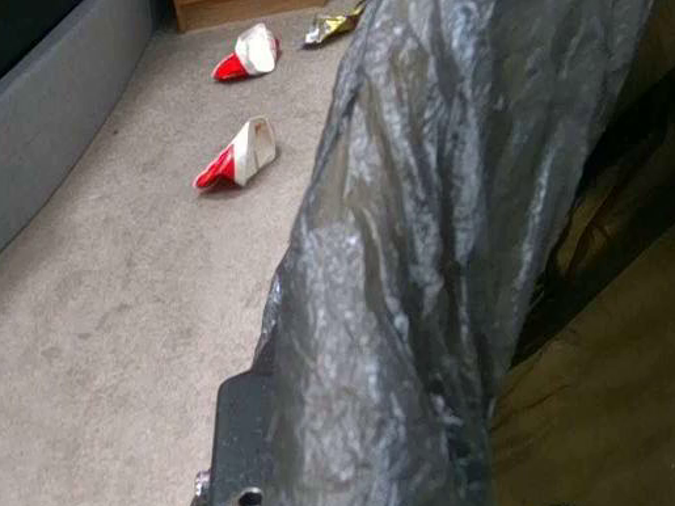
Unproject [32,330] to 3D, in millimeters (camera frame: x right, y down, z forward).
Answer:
(-400, 76, 794)

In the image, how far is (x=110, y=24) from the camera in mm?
1190

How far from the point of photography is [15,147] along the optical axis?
3.129 ft

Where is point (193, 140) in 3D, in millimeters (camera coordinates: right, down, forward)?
(-249, -144, 1092)

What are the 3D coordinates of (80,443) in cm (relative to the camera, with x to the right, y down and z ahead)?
(-26.7, 14.9, 63.2)

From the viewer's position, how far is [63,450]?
24.78 inches

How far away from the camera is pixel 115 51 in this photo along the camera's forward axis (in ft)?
3.96

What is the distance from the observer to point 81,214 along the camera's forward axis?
3.220ft

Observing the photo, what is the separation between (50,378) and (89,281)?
158 mm

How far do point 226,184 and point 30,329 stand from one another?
329mm

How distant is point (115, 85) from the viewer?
1210 millimetres

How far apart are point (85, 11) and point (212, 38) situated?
35.2 cm

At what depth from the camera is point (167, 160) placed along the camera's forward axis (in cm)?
106.1

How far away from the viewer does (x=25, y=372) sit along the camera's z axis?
73.5cm

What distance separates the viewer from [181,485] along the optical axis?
1.889 feet
